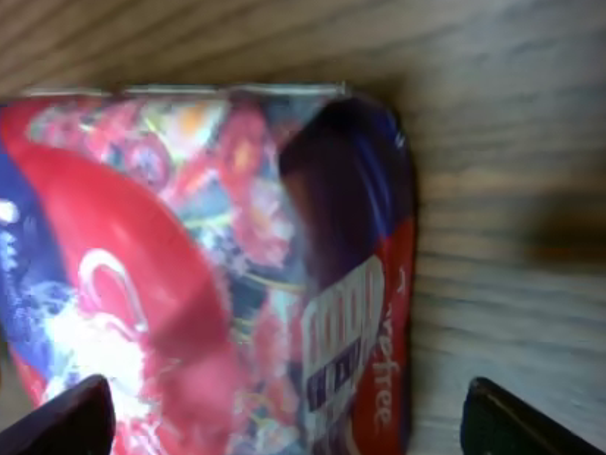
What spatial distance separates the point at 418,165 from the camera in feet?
0.383

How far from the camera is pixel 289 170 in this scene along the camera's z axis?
82 millimetres

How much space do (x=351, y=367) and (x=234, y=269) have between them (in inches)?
1.45

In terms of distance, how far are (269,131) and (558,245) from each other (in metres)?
0.071

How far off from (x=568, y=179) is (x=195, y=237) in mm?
78

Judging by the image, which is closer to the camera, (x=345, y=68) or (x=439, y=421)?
(x=345, y=68)

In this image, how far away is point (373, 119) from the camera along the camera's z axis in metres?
0.106

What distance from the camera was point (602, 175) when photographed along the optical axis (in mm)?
98

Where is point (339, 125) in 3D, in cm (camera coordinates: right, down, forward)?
(0.7, -2.0, 9.4)

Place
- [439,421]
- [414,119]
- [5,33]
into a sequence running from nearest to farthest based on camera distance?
[414,119] → [439,421] → [5,33]

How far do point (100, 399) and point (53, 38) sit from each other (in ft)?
0.452

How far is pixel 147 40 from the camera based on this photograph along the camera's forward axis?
0.477 ft

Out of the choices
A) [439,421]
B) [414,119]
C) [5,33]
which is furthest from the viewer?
[5,33]

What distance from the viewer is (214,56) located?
135 millimetres

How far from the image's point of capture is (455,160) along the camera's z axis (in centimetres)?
11.2

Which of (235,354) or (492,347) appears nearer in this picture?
(235,354)

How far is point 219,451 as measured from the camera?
106mm

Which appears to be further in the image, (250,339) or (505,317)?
(505,317)

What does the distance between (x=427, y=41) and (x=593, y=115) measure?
0.121 feet

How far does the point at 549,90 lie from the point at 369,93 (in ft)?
0.128

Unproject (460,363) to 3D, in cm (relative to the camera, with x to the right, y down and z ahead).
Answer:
(4.2, 3.7, 13.0)

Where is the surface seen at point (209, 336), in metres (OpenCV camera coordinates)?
(-0.019, 0.023, 0.098)

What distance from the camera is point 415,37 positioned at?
0.352 ft
